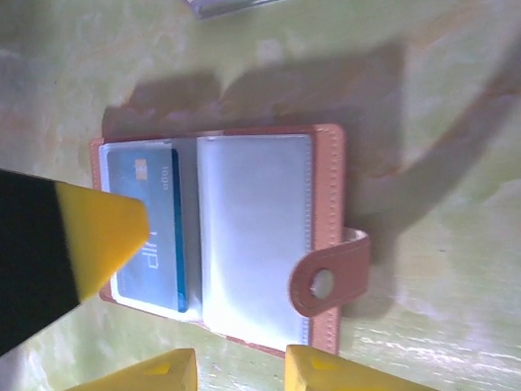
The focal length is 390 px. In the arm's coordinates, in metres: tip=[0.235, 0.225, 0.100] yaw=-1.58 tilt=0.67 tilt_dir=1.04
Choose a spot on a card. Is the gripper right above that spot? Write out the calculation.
Card: pixel (164, 249)
Spot straight below the gripper: (301, 319)
Error right in the image ≈ -0.095 m
Error up in the image ≈ 0.006 m
Image right, in the arm's axes = (cos(yaw), sin(yaw)) = (cos(-1.58), sin(-1.58)) = (-0.009, -1.000)
Image up, in the arm's axes = (-sin(yaw), cos(yaw)) = (1.000, -0.009)
Move = error right × image right + error up × image up = -0.095 × (-0.009, -1.000) + 0.006 × (1.000, -0.009) = (0.007, 0.095) m
New position = tip + move = (0.235, 0.225) + (0.007, 0.095) = (0.242, 0.320) m
Distance to move = √(0.007² + 0.095²) = 0.095 m
Lined up (within 0.02 m)? 0.095 ≥ 0.02, so no
